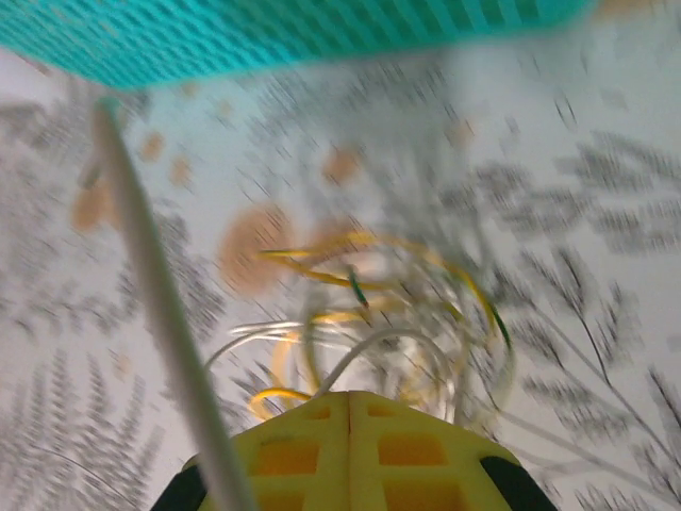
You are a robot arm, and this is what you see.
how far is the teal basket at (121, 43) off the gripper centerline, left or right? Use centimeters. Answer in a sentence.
The side offset from the fingertips to the teal basket works out to 10.6 cm left.
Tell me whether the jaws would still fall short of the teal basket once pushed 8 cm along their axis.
yes
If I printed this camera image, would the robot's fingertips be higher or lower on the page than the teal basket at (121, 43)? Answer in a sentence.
In the camera image, the robot's fingertips appear lower than the teal basket at (121, 43).
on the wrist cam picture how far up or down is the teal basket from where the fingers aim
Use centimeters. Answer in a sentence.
To line the gripper up with the teal basket in its own frame, it must move 8.0 cm up.
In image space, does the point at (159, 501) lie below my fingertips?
Yes.
